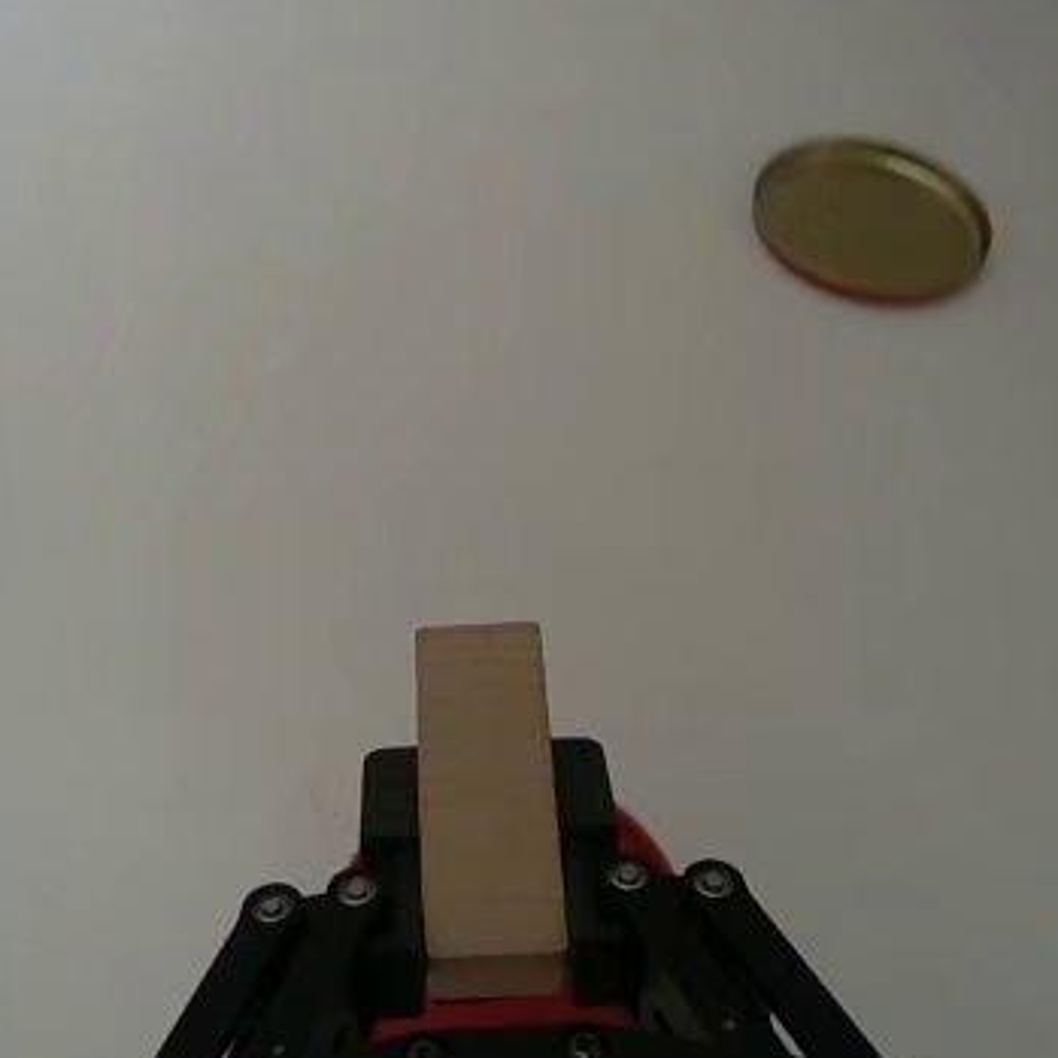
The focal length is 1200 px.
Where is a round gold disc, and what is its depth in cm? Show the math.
Location: (862, 216)
Endpoints: (756, 203), (990, 237)
Size in the image = sqrt((990 - 756)^2 + (237 - 203)^2) = 236 px
Physical size: about 6.6 cm
Depth = focal length * physical size / size in the image = 1200 * 6.6 / 236 = 33.6 cm
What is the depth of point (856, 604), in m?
0.267
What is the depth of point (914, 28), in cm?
39.9
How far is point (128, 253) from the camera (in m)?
0.321
